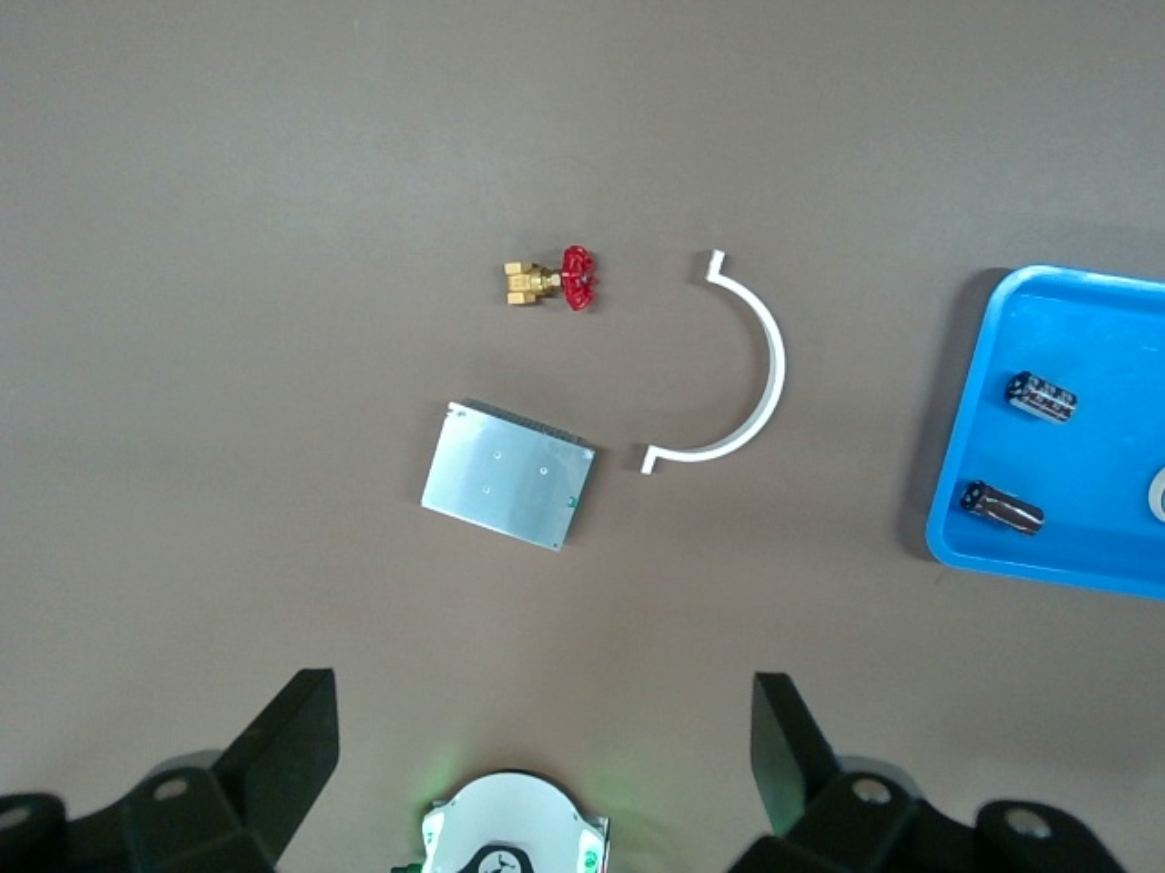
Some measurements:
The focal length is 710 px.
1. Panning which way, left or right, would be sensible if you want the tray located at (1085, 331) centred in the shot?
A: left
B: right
B
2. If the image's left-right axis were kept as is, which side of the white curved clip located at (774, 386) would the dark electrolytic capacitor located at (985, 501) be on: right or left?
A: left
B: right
B
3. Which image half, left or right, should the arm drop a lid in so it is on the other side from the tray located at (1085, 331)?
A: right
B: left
B
